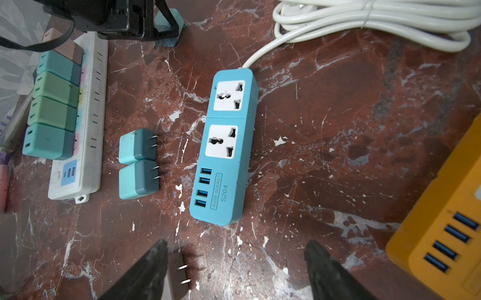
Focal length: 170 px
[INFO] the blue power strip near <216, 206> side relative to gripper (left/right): left
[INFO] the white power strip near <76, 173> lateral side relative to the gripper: left
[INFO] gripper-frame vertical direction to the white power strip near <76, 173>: down
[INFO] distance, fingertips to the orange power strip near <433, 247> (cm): 13
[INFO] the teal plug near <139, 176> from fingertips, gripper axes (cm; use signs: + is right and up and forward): (-12, -4, 12)
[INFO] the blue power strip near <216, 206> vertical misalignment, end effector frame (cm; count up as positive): -3
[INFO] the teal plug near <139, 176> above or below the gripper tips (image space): above
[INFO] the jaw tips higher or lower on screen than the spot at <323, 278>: higher
